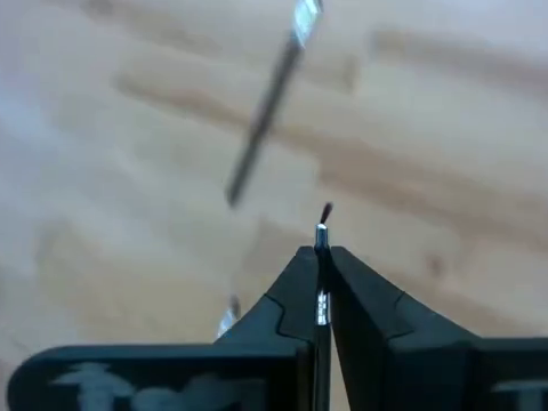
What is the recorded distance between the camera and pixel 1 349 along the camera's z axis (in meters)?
0.232

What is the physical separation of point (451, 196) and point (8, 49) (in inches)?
12.91

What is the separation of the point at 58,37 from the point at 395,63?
0.241 meters

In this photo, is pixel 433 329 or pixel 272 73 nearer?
pixel 433 329

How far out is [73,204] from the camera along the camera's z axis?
24.1 centimetres

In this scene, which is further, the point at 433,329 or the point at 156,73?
the point at 156,73

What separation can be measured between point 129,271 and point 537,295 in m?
0.210

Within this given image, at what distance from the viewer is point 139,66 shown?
0.819 feet

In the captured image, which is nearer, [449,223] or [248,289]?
[449,223]

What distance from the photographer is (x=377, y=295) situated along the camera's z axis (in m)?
0.074

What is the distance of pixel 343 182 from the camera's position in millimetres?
196

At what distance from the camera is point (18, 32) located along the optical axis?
289 millimetres

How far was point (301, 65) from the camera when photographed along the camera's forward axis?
0.217 metres

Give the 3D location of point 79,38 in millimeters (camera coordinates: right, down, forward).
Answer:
(-139, -120, 270)

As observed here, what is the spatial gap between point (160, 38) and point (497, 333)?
260mm

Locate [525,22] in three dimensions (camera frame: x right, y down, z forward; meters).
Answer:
(0.132, -0.096, 0.186)

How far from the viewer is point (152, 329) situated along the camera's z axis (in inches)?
8.20
